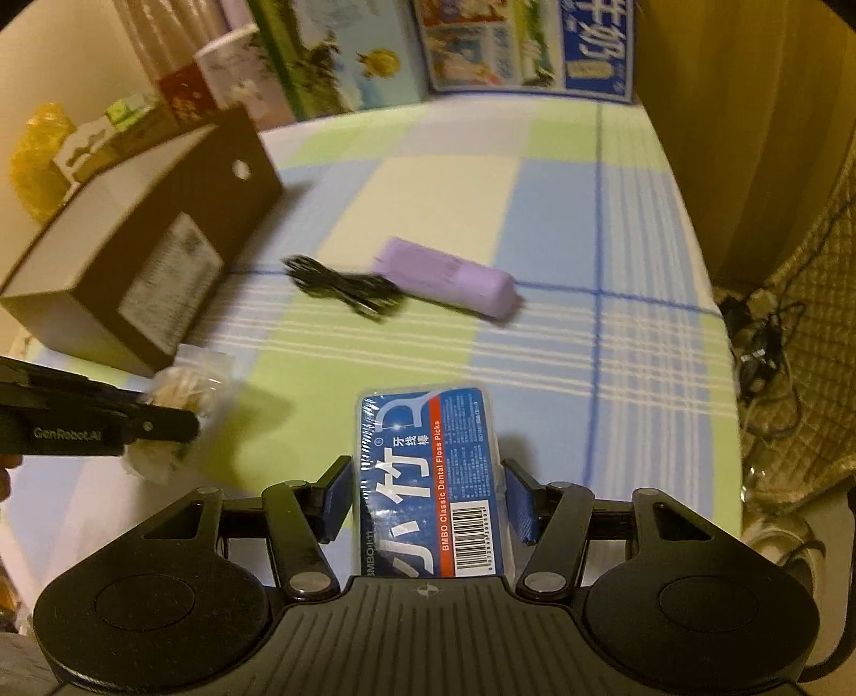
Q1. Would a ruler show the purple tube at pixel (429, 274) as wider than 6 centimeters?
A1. No

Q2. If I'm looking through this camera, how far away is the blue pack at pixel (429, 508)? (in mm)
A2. 116 millimeters

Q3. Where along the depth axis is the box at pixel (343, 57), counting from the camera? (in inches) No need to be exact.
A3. 16 inches

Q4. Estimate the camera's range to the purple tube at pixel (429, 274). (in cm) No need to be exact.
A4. 25 centimeters

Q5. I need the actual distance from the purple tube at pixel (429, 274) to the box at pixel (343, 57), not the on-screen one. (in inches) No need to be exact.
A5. 16 inches

